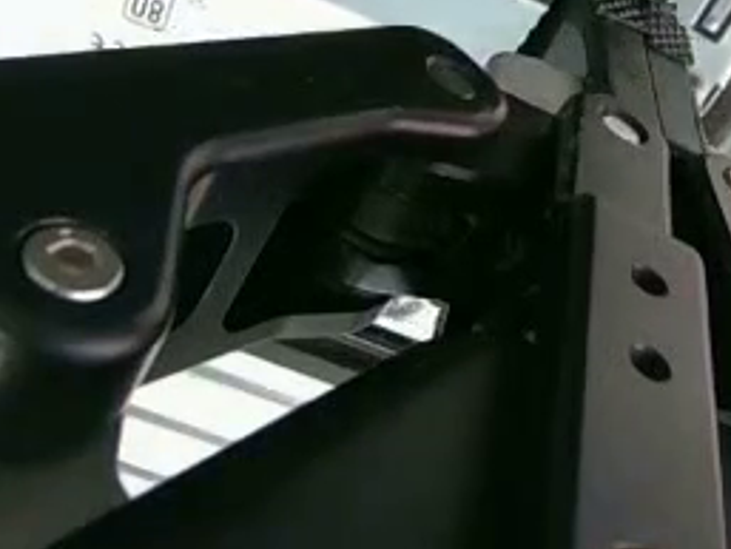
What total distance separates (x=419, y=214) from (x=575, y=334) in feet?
0.095

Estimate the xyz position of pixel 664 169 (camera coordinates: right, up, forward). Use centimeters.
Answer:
(3.1, 1.1, 11.5)

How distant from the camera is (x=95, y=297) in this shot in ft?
0.242

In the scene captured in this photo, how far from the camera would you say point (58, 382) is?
72mm

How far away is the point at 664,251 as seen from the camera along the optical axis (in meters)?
0.097

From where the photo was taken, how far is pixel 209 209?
0.092 meters

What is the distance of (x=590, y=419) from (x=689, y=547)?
10mm

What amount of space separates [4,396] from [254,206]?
0.030 m

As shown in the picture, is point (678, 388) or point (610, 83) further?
point (610, 83)

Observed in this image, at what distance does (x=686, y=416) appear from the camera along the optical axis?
79mm

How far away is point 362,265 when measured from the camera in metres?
0.108

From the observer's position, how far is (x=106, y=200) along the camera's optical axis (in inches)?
3.18

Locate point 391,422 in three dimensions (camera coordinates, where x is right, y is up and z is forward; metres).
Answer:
(0.002, -0.010, 0.080)

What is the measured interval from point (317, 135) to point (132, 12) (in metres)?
0.142

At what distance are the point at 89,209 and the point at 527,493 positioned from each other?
3.5 cm

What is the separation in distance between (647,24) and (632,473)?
0.299 ft

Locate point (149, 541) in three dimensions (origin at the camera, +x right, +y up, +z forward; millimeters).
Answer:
(-11, -14, 67)

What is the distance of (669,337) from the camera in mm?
87

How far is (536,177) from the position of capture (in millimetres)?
113
